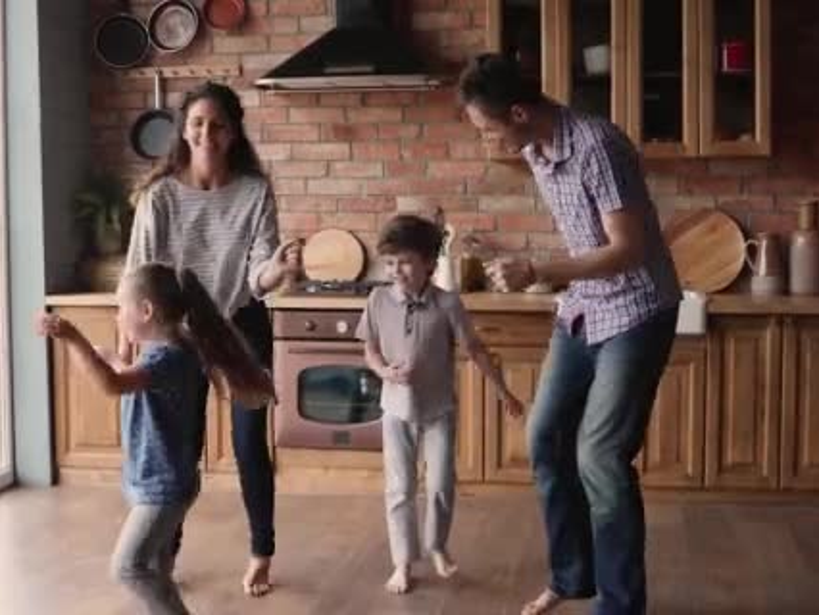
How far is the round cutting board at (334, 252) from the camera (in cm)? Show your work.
Opposite edges: (302, 255), (366, 255)
Real size ≈ 26.1 cm
Apparent size = 366 − 302 = 64 px
Focal length ≈ 1320 px
Depth = focal length × real size ÷ apparent size = 1320 × 26.1 ÷ 64 = 538.3 cm
